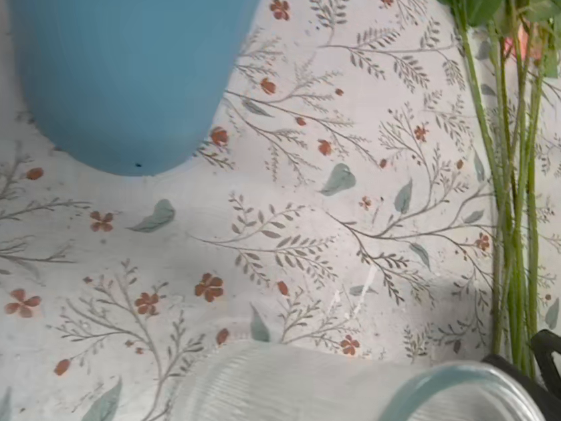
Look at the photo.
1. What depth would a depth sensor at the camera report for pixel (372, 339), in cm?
31.7
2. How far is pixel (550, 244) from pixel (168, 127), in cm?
37.5
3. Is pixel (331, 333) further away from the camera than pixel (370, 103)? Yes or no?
No.
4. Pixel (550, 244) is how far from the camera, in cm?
41.3
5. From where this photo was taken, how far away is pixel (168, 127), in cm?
23.4
